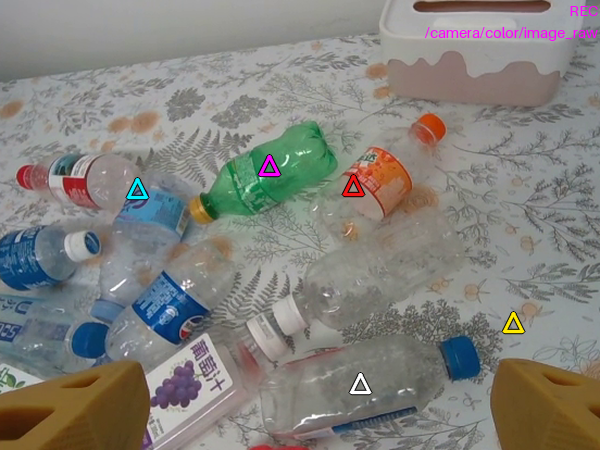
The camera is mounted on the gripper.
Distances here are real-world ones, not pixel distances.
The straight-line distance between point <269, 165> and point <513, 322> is 25.8 cm.
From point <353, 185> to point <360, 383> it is 17.3 cm.
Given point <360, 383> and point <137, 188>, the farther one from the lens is point <137, 188>.
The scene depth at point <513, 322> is 34.4 cm.
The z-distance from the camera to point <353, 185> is 39.2 cm.
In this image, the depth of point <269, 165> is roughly 41.8 cm.
